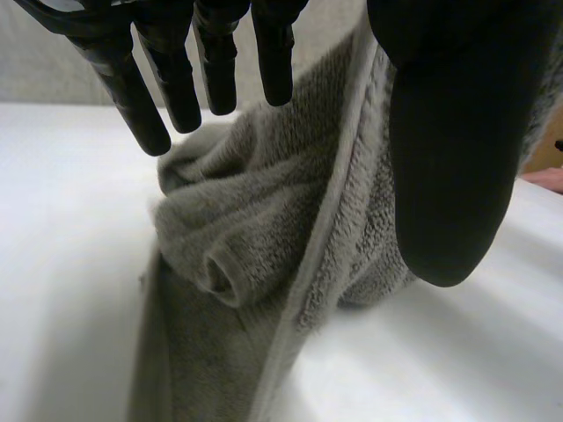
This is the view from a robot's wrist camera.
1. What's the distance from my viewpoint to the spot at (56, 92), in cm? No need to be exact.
61 cm.
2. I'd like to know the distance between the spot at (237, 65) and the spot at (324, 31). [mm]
227 mm.
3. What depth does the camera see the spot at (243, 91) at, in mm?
766 mm.
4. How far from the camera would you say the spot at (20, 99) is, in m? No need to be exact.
0.59 m.
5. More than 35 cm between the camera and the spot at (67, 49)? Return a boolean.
True
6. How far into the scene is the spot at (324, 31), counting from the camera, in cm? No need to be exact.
80 cm.
